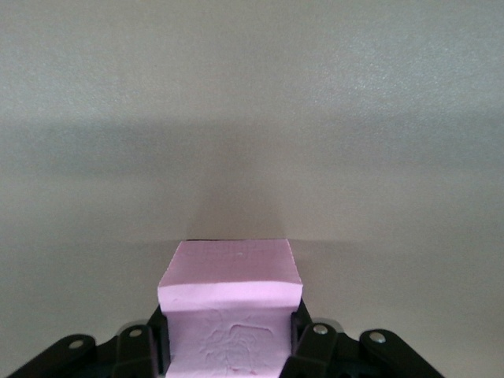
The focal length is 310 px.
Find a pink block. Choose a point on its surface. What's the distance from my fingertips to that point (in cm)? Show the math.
Where the fingertips would meet: pixel (233, 301), depth ≈ 16.4 cm
Pink block: pixel (230, 293), depth ≈ 12.6 cm
Forward = object depth - fingertip depth = 12.6 - 16.4 = -3.8 cm
Right of the fingertips ≈ 0.1 cm
Down from the fingertips ≈ -1.7 cm
Straight-line distance = sqrt(forward^2 + right^2 + down^2) = sqrt((-3.8)^2 + 0.1^2 + (-1.7)^2) = 4.2 cm
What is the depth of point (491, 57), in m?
0.15
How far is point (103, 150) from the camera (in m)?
0.17
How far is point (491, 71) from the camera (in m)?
0.16
